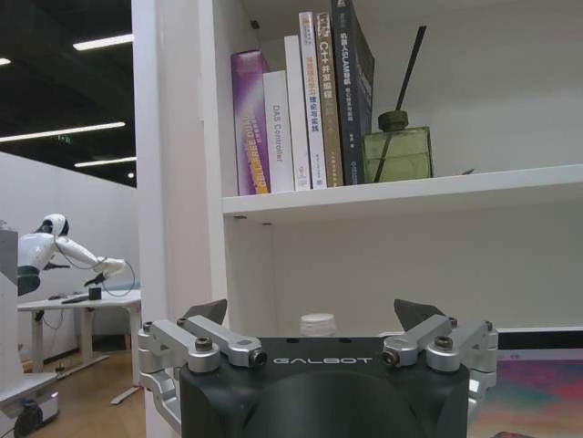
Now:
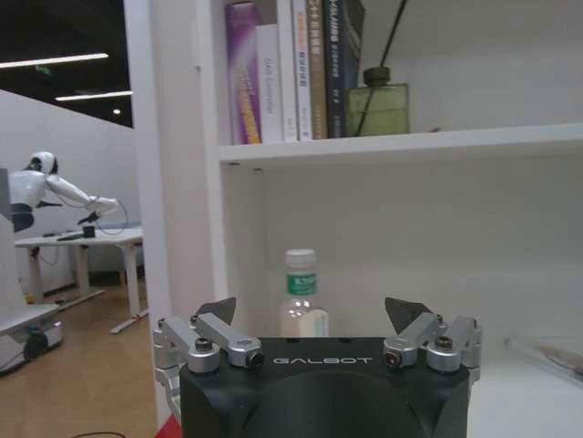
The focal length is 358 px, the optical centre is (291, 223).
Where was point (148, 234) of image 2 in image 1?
[146, 297]
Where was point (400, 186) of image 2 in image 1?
[424, 238]
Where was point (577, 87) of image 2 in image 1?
out of view
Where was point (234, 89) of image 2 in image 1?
[240, 138]
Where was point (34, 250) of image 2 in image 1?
[38, 314]
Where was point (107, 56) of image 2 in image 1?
[123, 124]
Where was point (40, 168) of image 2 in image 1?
[51, 230]
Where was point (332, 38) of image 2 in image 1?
[345, 82]
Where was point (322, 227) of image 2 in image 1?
[339, 286]
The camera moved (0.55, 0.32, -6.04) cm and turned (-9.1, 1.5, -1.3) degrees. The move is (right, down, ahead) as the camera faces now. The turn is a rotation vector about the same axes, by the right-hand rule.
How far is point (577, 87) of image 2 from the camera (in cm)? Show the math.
Same point in image 1: out of view, so can't triangulate
Depth by eye: about 59.6 cm
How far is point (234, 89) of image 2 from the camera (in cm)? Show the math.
Same point in image 1: (240, 138)
Lens distortion: small
Without the rotation = (240, 138) rotated by (9.1, -1.5, 1.3) degrees = (230, 73)
Parallax in y = 73 - 89 = -16 px
Pixels from centre = 73 - 223 = -150 px
Depth = (focal length * move down - pixels from centre * move ahead) / parallax = (358 * 0.32 - (-150) * (-6.04)) / (-16) = (114.56 - 906) / (-16) = -791.44 / (-16) = 49.5 cm
